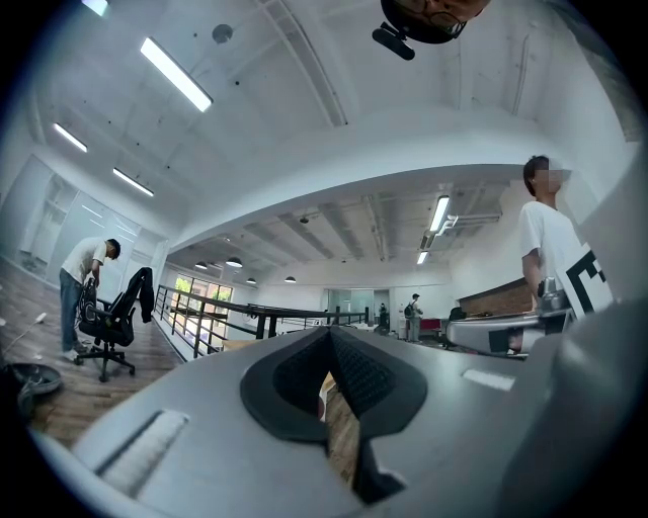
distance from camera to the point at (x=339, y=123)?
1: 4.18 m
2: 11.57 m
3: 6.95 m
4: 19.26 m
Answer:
1
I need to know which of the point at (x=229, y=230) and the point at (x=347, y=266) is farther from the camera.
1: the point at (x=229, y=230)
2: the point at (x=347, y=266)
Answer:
2
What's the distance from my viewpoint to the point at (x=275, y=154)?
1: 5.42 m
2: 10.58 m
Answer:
1
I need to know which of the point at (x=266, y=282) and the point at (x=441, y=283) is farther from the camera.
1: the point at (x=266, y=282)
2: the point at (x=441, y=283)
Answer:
1
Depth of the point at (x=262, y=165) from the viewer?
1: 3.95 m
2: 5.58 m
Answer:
2
